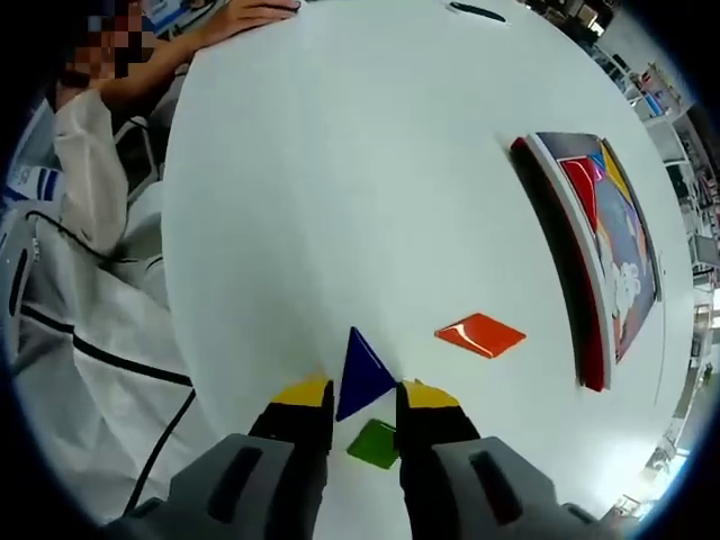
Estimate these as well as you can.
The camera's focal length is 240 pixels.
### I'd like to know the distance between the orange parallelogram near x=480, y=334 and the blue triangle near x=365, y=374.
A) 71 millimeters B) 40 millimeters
A

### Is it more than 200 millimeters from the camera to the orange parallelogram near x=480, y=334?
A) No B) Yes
A

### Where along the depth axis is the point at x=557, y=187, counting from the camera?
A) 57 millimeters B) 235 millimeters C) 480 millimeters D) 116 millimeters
D

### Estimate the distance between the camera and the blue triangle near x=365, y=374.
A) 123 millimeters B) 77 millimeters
A

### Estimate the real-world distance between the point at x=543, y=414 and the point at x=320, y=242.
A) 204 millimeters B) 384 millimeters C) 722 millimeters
A

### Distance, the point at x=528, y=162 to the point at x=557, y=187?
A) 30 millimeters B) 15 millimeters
A

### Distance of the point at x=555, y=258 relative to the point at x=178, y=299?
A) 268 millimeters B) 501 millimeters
A

